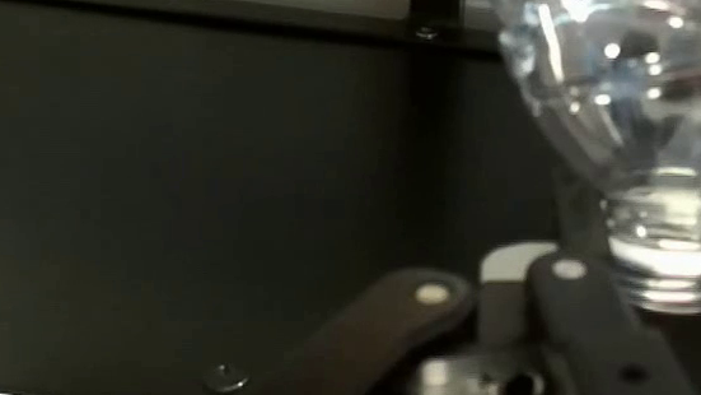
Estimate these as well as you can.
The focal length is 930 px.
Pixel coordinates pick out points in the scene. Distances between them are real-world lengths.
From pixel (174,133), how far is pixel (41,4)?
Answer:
distance from pixel (174,133) to pixel (41,4) is roughly 6.5 in
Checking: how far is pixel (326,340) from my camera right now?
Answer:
The distance between the lens and pixel (326,340) is 4.5 in.
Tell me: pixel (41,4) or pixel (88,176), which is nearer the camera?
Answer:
Looking at pixel (41,4) and pixel (88,176), what sits nearer the lens is pixel (88,176).
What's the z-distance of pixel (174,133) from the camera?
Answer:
The range from the camera to pixel (174,133) is 14.0 in.
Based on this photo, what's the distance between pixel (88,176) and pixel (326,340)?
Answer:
A string stretched from pixel (88,176) to pixel (326,340) would measure 9.0 in.
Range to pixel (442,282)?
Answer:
In camera coordinates, pixel (442,282) has a depth of 4.8 in.
